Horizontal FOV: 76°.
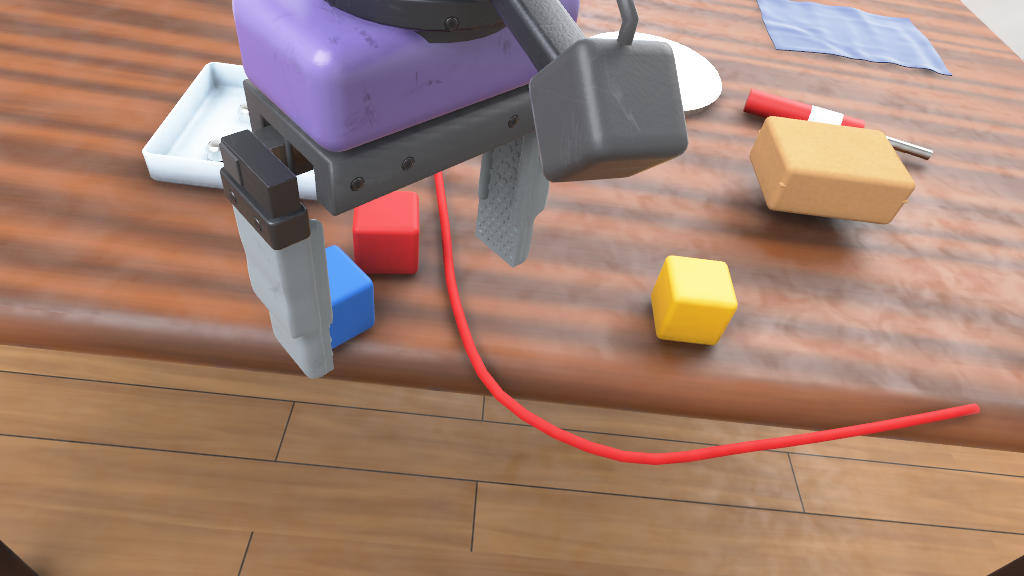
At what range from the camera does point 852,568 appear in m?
1.184

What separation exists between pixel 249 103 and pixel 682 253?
455 mm

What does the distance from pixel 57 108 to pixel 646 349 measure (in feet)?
1.930

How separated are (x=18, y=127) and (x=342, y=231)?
32.2 centimetres

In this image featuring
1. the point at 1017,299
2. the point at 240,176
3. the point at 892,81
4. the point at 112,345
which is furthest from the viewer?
the point at 892,81

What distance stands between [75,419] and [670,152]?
1374 mm

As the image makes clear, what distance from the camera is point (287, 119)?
7.28 inches

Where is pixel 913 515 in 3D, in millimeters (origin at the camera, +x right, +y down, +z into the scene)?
(784, 444, 1274)

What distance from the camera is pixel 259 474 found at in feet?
3.822

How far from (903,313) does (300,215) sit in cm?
55.6

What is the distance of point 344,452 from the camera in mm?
1214

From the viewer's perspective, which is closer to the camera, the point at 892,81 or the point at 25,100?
the point at 25,100

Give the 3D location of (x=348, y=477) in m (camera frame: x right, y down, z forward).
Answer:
(-0.296, 0.343, 1.182)

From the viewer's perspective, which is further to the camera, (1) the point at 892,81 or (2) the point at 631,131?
(1) the point at 892,81

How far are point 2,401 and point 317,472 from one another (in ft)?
1.961

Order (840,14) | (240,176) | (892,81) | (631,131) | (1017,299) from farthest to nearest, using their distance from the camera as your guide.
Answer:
(840,14)
(892,81)
(1017,299)
(240,176)
(631,131)

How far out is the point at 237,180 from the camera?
19.2cm

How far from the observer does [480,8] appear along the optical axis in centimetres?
16.7

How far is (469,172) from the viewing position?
63.0cm

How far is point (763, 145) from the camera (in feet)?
2.059

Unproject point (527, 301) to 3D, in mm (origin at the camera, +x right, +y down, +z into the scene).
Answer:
(12, 11, 524)

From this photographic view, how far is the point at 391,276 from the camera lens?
1.718 feet

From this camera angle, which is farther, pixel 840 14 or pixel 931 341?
pixel 840 14
